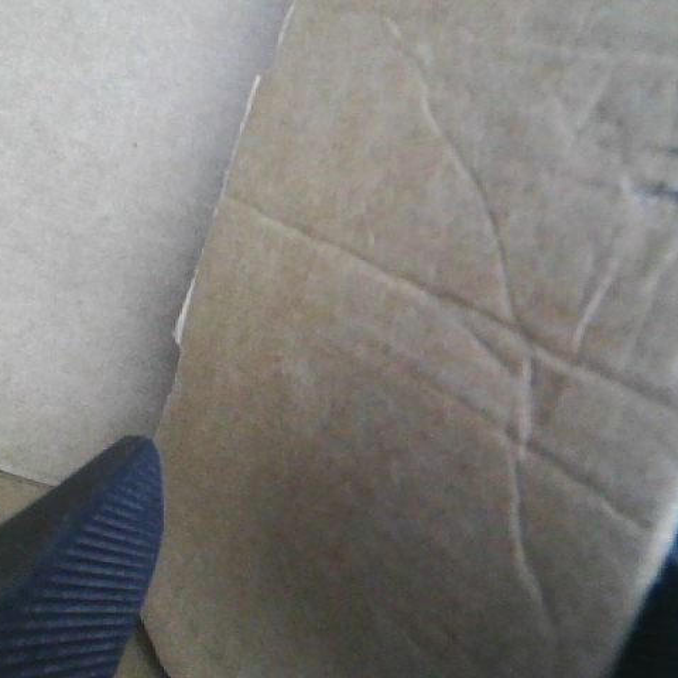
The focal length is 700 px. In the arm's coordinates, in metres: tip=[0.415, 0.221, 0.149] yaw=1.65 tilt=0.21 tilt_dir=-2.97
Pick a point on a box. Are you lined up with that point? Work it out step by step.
Box: pixel (465, 355)
Going straight down, the gripper lands at: (357, 489)
Gap right in the image ≈ 0.014 m
Gap up in the image ≈ 0.029 m
Image right, in the arm's axes = (cos(yaw), sin(yaw)) = (cos(1.65), sin(1.65)) = (-0.079, 0.997)
Image up, in the arm's axes = (-sin(yaw), cos(yaw)) = (-0.997, -0.079)
Move = gap right × image right + gap up × image up = 0.014 × (-0.079, 0.997) + 0.029 × (-0.997, -0.079) = (-0.030, 0.012) m
New position = tip + move = (0.415, 0.221) + (-0.030, 0.012) = (0.385, 0.233) m
Length of the move = √((-0.030)² + 0.012²) = 0.032 m
Lined up (within 0.02 m)? 0.032 ≥ 0.02, so no
